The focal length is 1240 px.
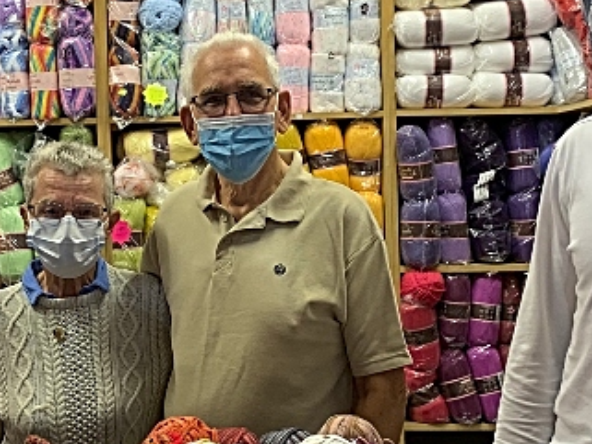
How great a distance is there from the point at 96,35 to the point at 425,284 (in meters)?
1.28

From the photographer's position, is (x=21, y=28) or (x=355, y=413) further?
(x=21, y=28)

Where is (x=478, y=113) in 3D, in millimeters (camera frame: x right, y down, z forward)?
(561, -335, 3951)

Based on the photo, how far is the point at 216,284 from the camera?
247 centimetres

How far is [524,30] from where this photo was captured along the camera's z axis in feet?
13.1

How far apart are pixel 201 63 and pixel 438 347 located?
67.1 inches

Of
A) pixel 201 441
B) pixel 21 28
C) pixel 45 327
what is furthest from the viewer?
pixel 21 28

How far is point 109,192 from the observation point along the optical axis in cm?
247

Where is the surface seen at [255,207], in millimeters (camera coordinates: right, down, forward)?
(-84, -30, 2571)

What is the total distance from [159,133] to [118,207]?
0.30 m

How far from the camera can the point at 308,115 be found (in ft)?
12.8

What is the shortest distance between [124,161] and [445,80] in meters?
1.02

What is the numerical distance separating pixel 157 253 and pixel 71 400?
0.42 m

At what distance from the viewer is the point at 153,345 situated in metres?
2.48

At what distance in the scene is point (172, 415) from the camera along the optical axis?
2.42 metres

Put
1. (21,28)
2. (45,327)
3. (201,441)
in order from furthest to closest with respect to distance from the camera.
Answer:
(21,28), (45,327), (201,441)

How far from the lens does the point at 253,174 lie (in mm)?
2555

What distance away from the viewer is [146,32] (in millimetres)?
3832

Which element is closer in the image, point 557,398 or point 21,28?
point 557,398

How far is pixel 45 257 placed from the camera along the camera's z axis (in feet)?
7.77

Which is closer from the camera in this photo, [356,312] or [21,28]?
[356,312]

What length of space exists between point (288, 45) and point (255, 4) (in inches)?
6.4

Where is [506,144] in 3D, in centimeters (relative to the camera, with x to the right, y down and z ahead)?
(66, -24, 405)
